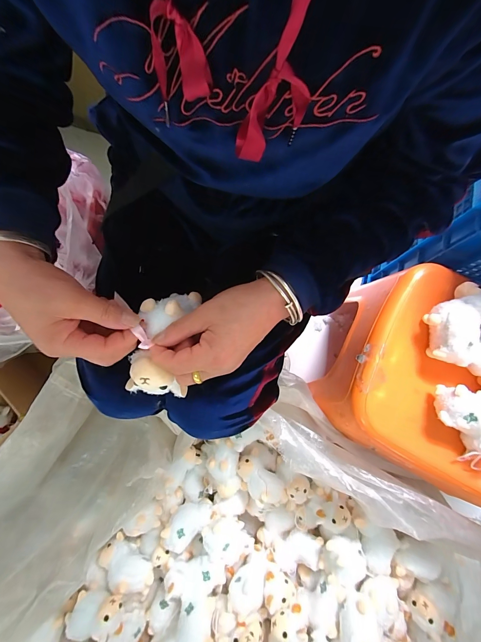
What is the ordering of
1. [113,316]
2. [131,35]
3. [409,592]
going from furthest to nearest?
[409,592] → [113,316] → [131,35]

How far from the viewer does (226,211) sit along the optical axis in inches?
13.80

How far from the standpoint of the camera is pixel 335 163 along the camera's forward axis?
10.84 inches

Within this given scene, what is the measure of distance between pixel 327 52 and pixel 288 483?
73.0 centimetres

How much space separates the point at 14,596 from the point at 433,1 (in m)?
0.892

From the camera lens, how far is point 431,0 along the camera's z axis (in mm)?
156

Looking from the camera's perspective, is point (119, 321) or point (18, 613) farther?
point (18, 613)

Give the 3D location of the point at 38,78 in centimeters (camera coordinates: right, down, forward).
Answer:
(-20.2, -24.2, 28.7)

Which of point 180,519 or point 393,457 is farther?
point 180,519

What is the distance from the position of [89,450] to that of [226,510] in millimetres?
328

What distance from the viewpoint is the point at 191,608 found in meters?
0.540

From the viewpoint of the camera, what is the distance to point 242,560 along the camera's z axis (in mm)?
629

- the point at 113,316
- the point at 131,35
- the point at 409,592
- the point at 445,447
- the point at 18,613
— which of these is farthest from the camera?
the point at 409,592

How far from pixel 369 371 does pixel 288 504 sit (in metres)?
0.402

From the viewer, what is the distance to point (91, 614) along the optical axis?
535 millimetres

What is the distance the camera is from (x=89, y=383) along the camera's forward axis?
0.326 meters

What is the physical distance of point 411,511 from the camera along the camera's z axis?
487 millimetres

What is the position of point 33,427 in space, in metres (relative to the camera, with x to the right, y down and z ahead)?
(-0.348, 0.180, 0.483)

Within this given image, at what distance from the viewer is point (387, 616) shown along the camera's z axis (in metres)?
0.534

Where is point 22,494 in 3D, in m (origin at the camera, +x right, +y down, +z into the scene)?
(-0.437, 0.347, 0.576)

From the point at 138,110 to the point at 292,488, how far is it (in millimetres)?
725

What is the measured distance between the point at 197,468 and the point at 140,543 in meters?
0.195

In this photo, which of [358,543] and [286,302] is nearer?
[286,302]
